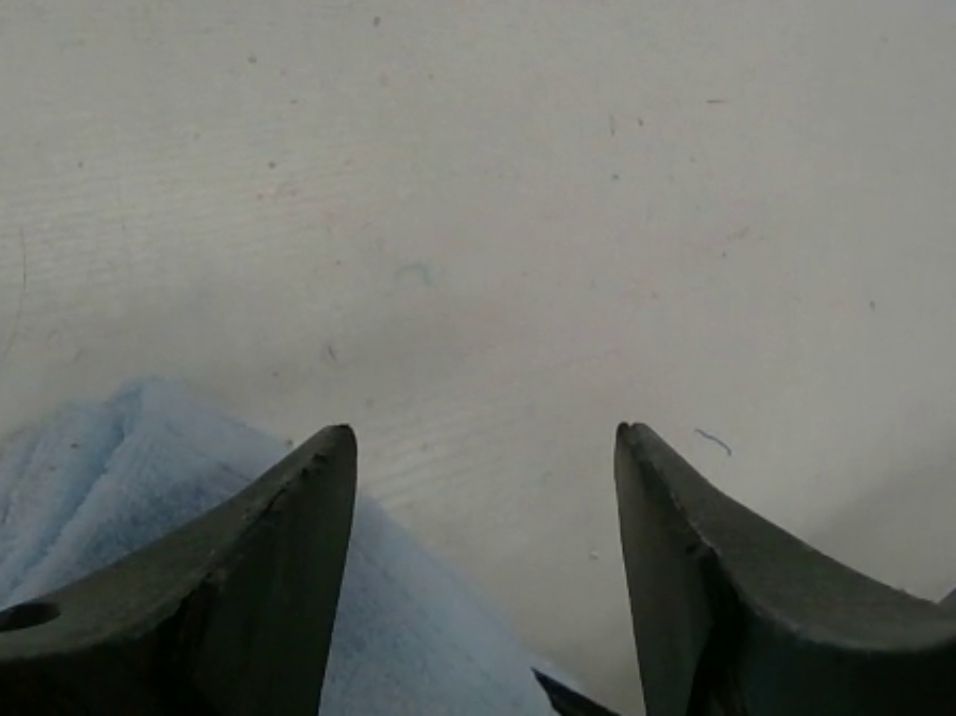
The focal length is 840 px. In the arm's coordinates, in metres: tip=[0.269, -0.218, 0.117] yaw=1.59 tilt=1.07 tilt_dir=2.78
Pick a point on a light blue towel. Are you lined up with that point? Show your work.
Light blue towel: pixel (137, 460)
Where the gripper would land if it went straight down: (283, 418)
Error right in the image ≈ -0.041 m
Error up in the image ≈ -0.009 m
Image right, in the arm's axes = (cos(yaw), sin(yaw)) = (cos(1.59), sin(1.59)) = (-0.019, 1.000)
Image up, in the arm's axes = (-sin(yaw), cos(yaw)) = (-1.000, -0.019)
Move = error right × image right + error up × image up = -0.041 × (-0.019, 1.000) + (-0.009) × (-1.000, -0.019) = (0.010, -0.041) m
Target = tip + move = (0.269, -0.218) + (0.010, -0.041) = (0.279, -0.259) m
Length of the move = √(0.010² + (-0.041)²) = 0.042 m
Lined up (within 0.02 m)? 0.042 ≥ 0.02, so no
